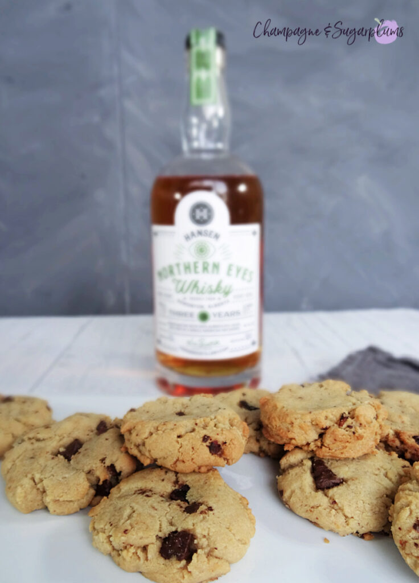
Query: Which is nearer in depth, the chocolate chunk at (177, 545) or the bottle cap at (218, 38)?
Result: The chocolate chunk is nearer the lens.
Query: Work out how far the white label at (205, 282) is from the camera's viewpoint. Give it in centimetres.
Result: Maybe 53.1 centimetres.
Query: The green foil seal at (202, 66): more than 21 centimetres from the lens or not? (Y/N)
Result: Y
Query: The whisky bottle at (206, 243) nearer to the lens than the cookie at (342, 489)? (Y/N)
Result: N
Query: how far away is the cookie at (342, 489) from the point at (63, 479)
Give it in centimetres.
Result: It comes to 14.1 centimetres.
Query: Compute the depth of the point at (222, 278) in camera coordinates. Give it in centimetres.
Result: Looks like 53.1 centimetres.
